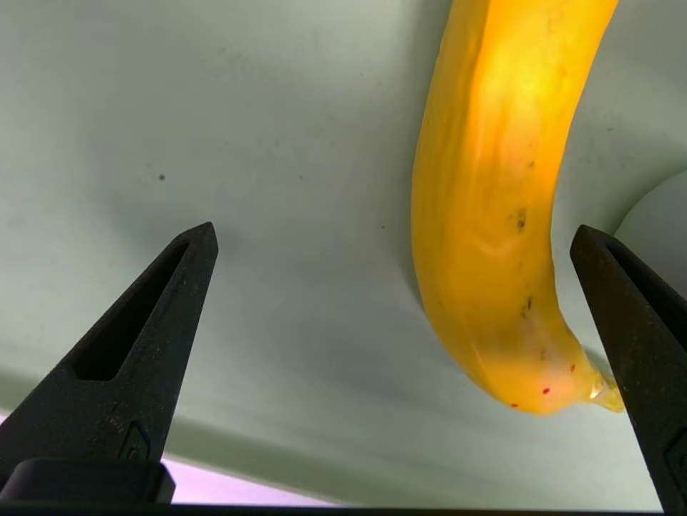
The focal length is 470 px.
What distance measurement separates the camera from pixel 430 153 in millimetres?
116

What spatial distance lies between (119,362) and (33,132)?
0.089 meters

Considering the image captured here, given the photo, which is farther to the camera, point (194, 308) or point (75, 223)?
point (75, 223)

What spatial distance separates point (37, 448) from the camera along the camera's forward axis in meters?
0.062

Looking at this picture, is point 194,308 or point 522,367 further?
point 522,367

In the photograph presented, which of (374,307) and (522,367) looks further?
(374,307)

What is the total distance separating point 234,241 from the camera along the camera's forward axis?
145 millimetres

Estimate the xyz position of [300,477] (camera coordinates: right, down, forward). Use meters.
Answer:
(-0.016, 0.080, 0.169)

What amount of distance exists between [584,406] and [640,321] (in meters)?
0.100

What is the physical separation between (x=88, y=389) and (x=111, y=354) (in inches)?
0.41

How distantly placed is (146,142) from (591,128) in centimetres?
13.3

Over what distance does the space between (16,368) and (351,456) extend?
0.118m

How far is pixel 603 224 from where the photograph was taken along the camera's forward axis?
150mm

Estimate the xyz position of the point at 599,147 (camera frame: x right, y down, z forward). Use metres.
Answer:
(0.080, -0.034, 0.142)

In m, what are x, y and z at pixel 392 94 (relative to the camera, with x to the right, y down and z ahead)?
(0.014, -0.047, 0.135)

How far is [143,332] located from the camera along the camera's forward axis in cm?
8.2

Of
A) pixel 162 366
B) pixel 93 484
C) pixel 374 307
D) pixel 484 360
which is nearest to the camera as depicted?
pixel 93 484

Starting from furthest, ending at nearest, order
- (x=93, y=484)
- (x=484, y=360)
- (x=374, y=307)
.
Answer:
(x=374, y=307) > (x=484, y=360) > (x=93, y=484)

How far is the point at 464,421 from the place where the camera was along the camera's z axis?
16.9cm

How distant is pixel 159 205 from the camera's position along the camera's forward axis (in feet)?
0.462

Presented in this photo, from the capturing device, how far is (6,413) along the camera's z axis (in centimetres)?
15.7

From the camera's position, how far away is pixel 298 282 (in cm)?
15.0

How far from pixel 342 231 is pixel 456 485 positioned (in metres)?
0.110
